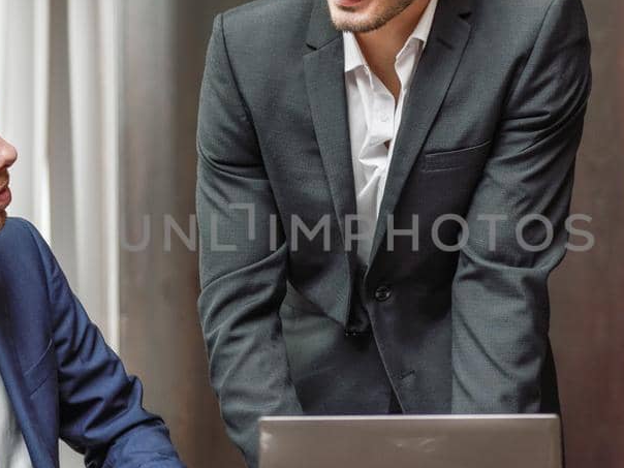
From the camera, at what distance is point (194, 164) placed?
4803 millimetres

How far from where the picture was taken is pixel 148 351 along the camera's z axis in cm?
491

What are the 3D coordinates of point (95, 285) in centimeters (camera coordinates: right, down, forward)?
(-66, 16, 484)

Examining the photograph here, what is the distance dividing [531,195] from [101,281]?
105 inches

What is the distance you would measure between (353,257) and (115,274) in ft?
8.41

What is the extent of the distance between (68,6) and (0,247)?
8.39ft

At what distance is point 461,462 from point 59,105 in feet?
11.7

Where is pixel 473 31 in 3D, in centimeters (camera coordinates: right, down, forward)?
(25, -32, 246)

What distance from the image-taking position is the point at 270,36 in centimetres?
253

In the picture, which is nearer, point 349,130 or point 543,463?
point 543,463

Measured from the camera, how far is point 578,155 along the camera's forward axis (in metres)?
3.87

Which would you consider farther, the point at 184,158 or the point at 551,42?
the point at 184,158

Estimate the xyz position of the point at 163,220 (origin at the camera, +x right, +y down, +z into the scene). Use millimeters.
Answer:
(-457, -42, 4861)

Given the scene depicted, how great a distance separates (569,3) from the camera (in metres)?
2.48

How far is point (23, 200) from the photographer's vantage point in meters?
4.64

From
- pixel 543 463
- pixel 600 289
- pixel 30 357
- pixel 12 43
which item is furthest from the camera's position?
pixel 12 43

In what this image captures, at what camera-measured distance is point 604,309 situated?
377cm

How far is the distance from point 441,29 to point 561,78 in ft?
0.66

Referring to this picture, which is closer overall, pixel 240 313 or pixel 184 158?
pixel 240 313

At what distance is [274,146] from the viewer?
251 cm

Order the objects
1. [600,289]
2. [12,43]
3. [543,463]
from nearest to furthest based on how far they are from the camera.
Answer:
[543,463]
[600,289]
[12,43]

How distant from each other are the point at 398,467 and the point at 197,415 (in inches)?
137

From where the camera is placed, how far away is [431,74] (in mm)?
2446
